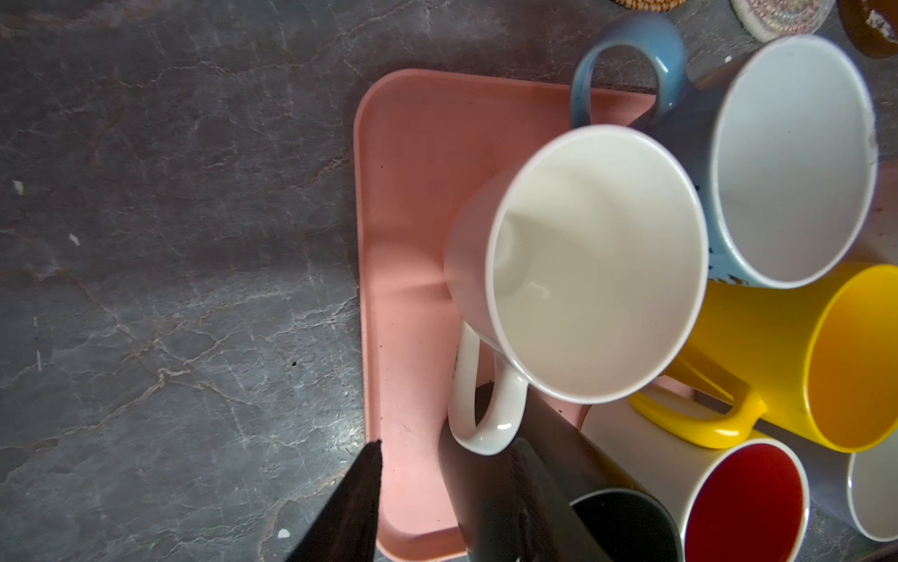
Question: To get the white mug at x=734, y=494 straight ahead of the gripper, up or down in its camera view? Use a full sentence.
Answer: Seen from the hand camera, aiming at the white mug at x=734, y=494 calls for a shift down.

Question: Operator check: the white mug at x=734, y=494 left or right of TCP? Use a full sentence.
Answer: Measured against the claw, the white mug at x=734, y=494 lies right.

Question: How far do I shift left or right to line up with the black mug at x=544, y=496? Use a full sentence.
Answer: The left-right offset of the black mug at x=544, y=496 with respect to the end effector is 2.3 cm right.

